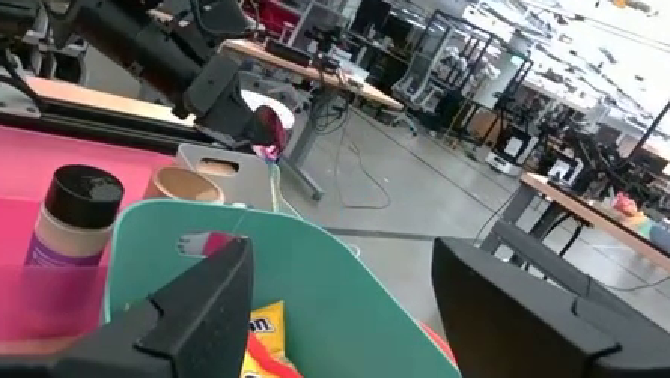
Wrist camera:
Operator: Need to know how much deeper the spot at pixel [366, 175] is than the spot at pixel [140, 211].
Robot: Something like 384.2 cm.
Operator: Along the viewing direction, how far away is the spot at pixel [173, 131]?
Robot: Looks like 71.1 cm.
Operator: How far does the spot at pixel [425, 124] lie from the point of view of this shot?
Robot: Its depth is about 574.8 cm.
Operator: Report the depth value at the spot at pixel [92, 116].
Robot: Looks like 61.4 cm.
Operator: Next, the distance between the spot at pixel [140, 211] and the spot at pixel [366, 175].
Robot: ~386.3 cm
